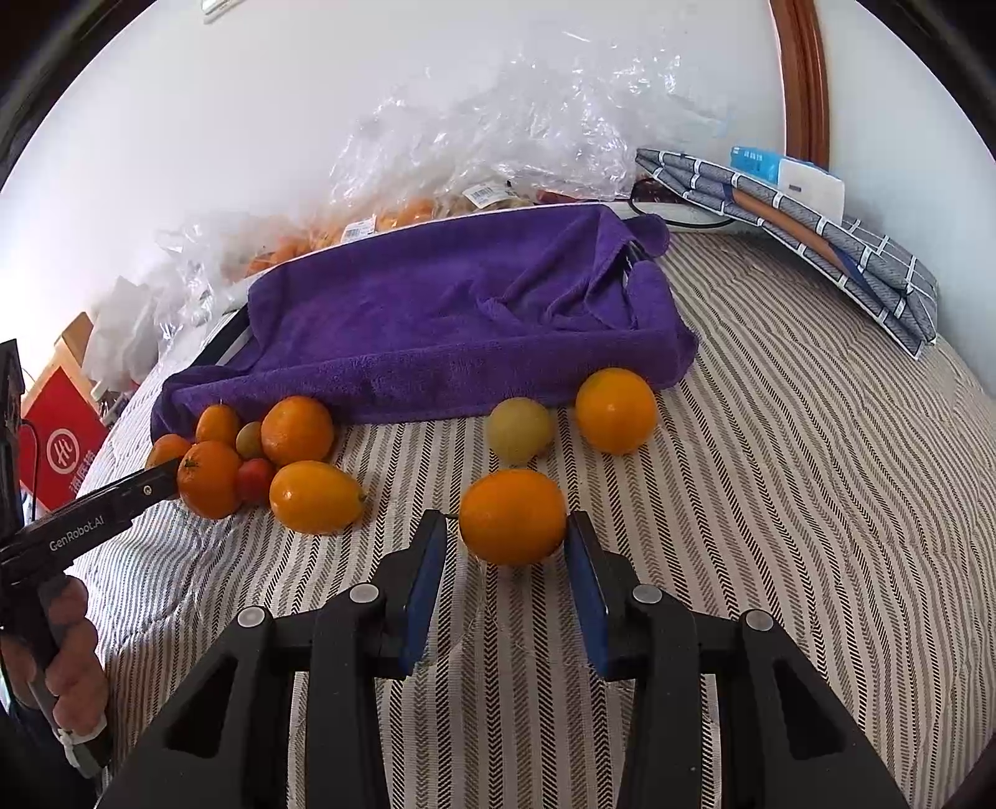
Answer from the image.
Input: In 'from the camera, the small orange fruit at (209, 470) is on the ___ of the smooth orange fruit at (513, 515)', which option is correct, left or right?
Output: left
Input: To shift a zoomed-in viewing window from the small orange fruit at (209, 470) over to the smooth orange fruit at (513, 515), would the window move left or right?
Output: right
